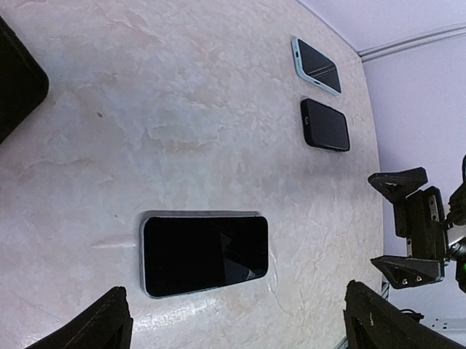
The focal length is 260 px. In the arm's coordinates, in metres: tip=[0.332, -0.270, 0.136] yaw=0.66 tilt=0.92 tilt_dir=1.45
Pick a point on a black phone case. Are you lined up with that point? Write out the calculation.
Black phone case: at (13, 113)
Where the gripper would land if lowered vertically: (128, 257)
Offset right in the picture: about -0.100 m
Offset up in the picture: about 0.103 m
Picture right, in the arm's axes = (cos(yaw), sin(yaw)) = (cos(0.66), sin(0.66)) = (0.790, 0.613)
Picture up, in the arm's axes = (-sin(yaw), cos(yaw)) = (-0.613, 0.790)
Move = offset right * picture right + offset up * picture up = -0.100 * (0.790, 0.613) + 0.103 * (-0.613, 0.790) = (-0.142, 0.020) m
Goal = tip + move = (0.332, -0.270) + (-0.142, 0.020) = (0.190, -0.250) m
Length of the move = sqrt((-0.142)^2 + 0.020^2) = 0.143 m
Lined up (within 0.02 m)? 0.143 >= 0.02, so no
